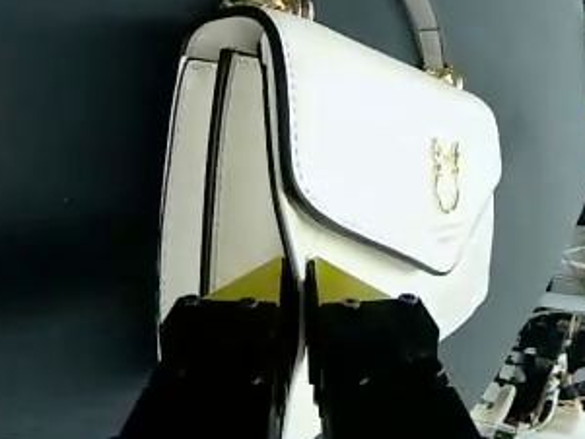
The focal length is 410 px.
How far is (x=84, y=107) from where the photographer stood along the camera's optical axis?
120 mm

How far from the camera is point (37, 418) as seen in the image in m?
0.124

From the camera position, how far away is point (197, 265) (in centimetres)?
13.3

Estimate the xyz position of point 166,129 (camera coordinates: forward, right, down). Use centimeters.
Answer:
(14.2, -4.6, -3.1)

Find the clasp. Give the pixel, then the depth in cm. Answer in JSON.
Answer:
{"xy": [449, 171], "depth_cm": 16.5}

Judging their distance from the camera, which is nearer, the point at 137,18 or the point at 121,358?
the point at 137,18

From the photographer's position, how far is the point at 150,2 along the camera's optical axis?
0.126 metres

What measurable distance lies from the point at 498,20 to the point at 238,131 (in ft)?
1.302

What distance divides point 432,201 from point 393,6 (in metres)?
0.144

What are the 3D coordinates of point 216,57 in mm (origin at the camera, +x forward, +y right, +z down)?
(123, -25, -51)

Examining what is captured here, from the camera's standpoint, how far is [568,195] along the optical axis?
2.841 feet

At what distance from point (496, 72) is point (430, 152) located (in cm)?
30.0

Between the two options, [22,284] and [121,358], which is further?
[121,358]

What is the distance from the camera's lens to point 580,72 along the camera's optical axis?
952 millimetres

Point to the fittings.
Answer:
[280, 4]

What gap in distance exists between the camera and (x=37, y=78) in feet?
0.348

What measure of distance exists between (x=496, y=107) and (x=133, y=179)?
1.222 ft

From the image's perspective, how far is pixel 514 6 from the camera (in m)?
0.415

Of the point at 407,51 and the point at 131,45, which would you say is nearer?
the point at 131,45
